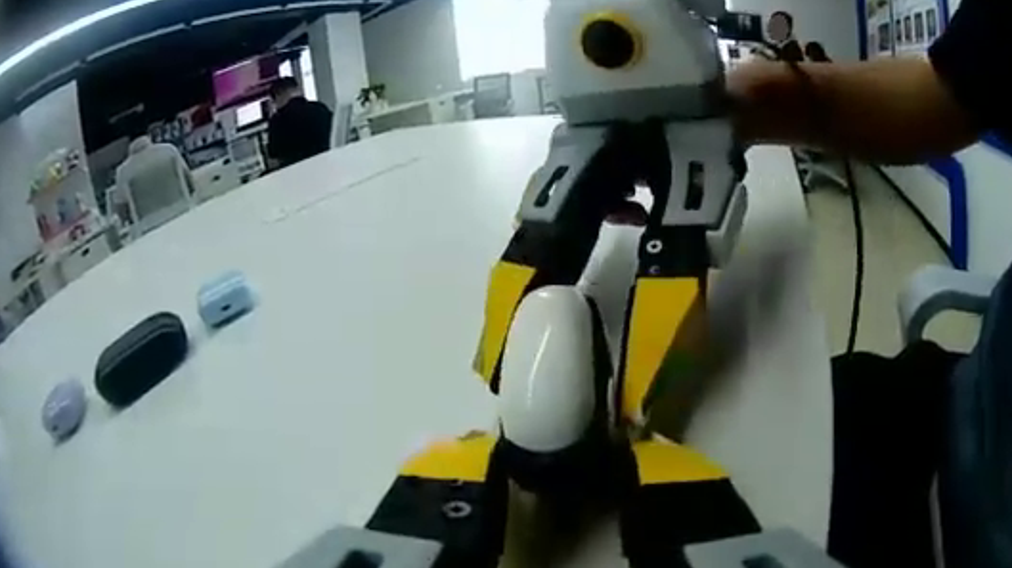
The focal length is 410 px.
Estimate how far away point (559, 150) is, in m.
0.191
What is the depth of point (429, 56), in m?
5.379
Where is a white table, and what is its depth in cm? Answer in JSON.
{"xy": [324, 262], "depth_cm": 29.0}
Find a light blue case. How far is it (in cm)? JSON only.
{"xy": [224, 299], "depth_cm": 21.1}
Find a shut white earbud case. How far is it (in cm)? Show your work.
Pixel: (550, 362)
Edges: (502, 369), (594, 369)
Size in pixels = 594 - 502 = 92 px
True size ≈ 2.4 cm
Distance from the camera = focal length × true size / size in pixels = 410 × 2.4 / 92 = 10.7 cm
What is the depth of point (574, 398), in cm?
9.1
